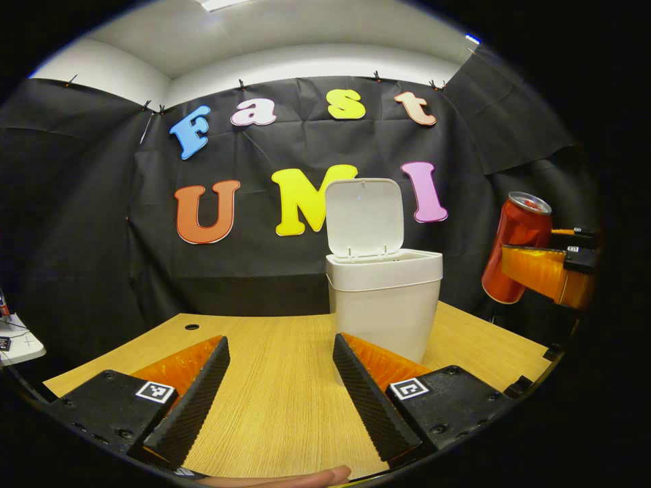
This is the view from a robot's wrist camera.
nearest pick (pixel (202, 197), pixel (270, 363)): Pixel (270, 363)
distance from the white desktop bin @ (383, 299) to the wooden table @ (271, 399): 0.265 metres
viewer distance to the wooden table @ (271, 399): 0.268 metres
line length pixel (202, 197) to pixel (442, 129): 1.141 metres
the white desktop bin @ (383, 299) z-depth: 0.295 metres
